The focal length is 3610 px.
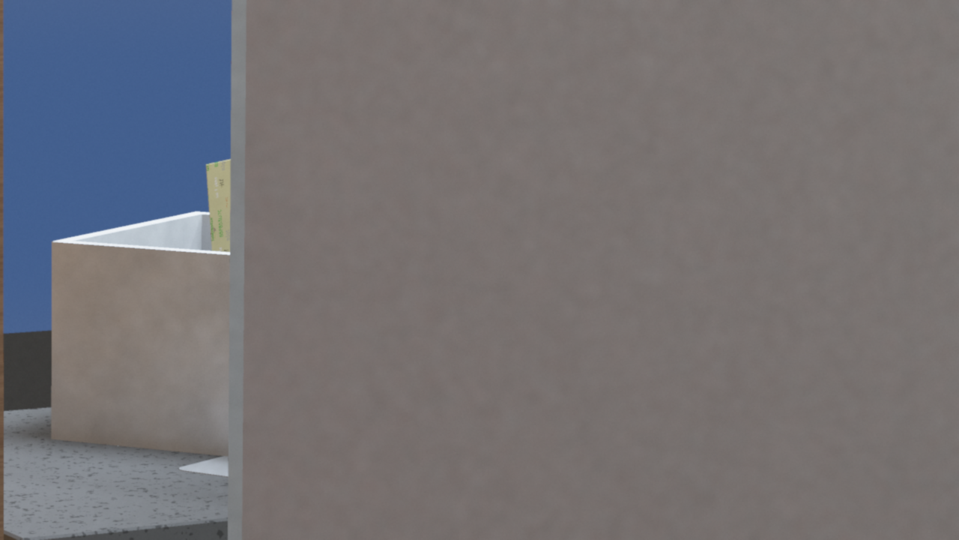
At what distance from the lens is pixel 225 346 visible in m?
3.012

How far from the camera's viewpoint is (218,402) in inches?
118.92

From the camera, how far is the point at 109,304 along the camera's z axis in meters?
3.052

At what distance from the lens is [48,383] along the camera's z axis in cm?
712.4

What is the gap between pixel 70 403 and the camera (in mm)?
3079

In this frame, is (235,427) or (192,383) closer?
(235,427)

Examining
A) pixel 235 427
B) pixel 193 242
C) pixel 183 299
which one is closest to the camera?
pixel 235 427

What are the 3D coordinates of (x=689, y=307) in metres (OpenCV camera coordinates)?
(0.147, 0.026, 2.521)

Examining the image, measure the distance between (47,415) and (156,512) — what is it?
1.483 ft

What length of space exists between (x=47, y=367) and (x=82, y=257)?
4.300 m

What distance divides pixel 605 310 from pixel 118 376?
2.285ft

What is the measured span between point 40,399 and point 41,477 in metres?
4.047

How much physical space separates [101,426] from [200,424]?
0.095 meters

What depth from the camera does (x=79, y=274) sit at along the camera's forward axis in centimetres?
306.1

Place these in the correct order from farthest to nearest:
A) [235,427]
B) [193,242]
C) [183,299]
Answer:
[193,242]
[183,299]
[235,427]

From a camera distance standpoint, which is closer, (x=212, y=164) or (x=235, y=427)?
(x=235, y=427)

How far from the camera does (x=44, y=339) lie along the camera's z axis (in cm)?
769.9

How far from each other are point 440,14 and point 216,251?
2.225 feet

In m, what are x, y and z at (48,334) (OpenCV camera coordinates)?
(-0.926, 0.139, 7.763)

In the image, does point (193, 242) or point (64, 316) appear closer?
point (64, 316)

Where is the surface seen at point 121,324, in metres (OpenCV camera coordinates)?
(-0.302, 0.046, 3.050)

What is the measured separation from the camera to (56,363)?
3079mm

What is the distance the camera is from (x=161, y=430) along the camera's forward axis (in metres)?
3.046
